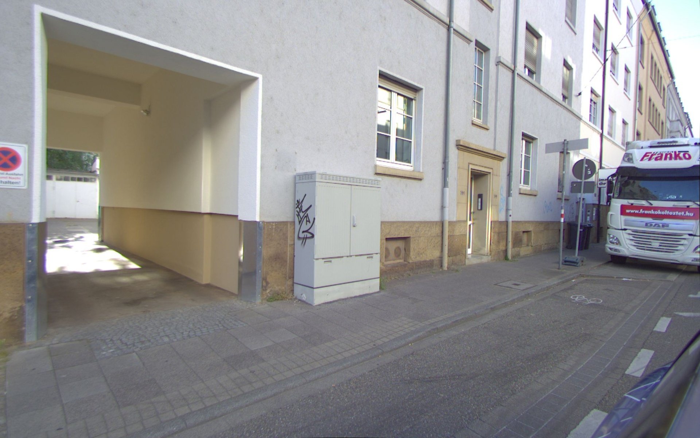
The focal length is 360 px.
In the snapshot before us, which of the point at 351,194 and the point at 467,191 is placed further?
the point at 467,191

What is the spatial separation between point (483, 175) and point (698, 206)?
548cm

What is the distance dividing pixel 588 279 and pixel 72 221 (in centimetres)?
2380

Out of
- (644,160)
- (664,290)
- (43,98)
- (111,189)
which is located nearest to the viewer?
(43,98)

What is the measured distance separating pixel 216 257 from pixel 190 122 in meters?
2.42

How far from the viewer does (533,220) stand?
12158mm

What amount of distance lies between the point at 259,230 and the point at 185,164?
2720 mm

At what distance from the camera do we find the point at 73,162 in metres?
31.6

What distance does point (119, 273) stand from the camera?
686 centimetres

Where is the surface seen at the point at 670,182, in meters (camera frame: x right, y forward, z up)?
(8.98, 10.00, 0.85)

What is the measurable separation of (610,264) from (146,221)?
1283 cm

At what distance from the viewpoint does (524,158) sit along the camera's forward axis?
11990 millimetres

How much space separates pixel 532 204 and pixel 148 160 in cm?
1144

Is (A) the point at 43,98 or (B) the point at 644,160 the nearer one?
(A) the point at 43,98

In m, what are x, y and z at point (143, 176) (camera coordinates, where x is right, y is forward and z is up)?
(-4.89, 8.79, 0.90)

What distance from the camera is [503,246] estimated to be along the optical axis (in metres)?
10.6

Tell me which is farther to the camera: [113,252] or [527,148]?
[527,148]

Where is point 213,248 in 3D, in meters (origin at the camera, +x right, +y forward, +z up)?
(-2.32, 6.33, -0.57)

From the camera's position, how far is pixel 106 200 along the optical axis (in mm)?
11982

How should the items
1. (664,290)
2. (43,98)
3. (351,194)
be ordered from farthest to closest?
(664,290) → (351,194) → (43,98)

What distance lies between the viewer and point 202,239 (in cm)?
639

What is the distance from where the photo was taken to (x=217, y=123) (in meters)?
6.05

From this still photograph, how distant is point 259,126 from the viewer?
201 inches
